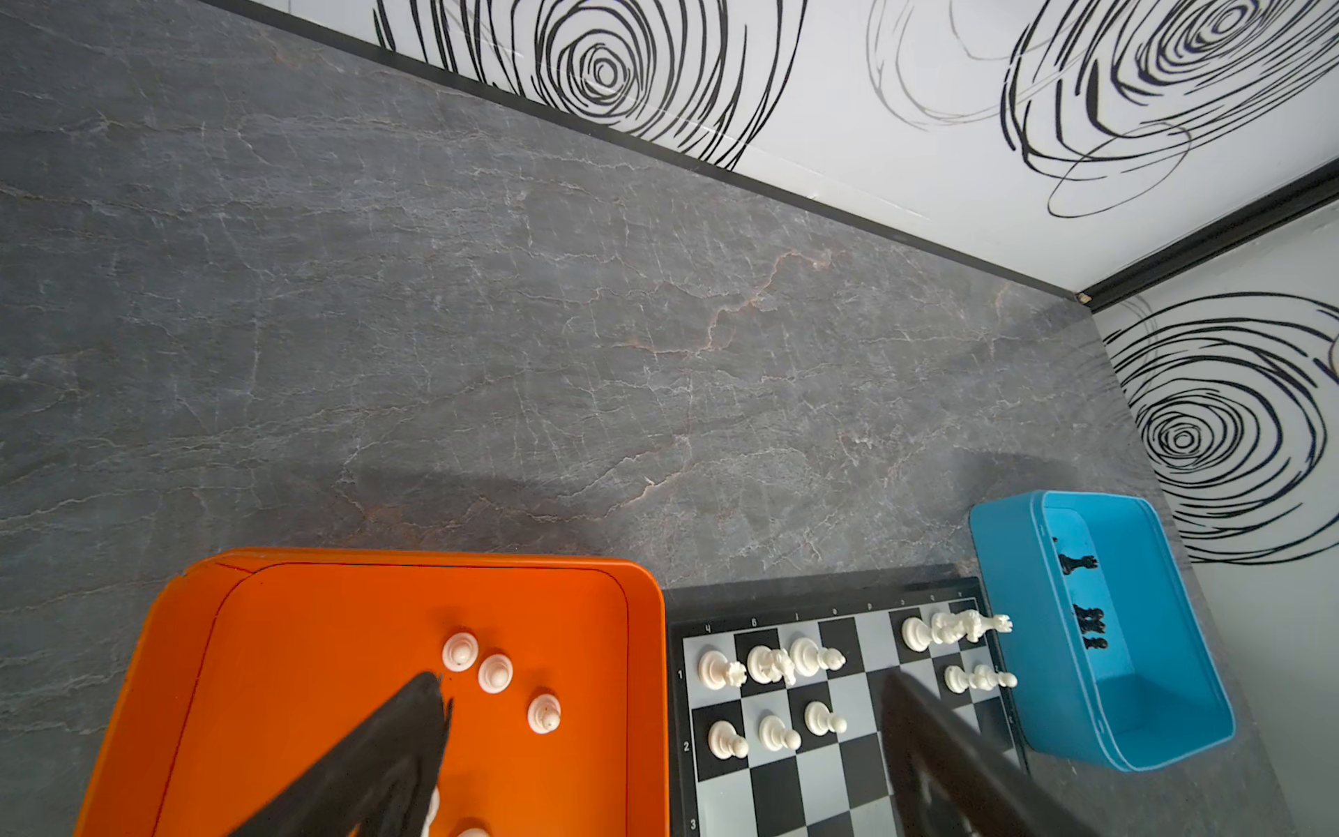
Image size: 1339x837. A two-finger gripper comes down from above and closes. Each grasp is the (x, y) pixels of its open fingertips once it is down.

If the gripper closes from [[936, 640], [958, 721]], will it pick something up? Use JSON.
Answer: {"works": false, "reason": "blocked"}

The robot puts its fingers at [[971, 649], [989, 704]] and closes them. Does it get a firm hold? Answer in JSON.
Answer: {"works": true}

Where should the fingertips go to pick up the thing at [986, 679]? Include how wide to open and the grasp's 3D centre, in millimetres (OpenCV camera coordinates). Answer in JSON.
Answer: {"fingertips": [[930, 658], [999, 694]], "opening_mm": 66, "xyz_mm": [212, 166, 331]}

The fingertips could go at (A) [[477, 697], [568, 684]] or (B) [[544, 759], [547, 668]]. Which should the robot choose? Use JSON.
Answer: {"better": "B", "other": "slips"}

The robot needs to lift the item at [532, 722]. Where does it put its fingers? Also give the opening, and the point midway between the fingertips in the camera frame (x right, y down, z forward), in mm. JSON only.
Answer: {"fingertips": [[525, 657], [563, 771]], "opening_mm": 52, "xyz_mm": [-59, 130, 227]}

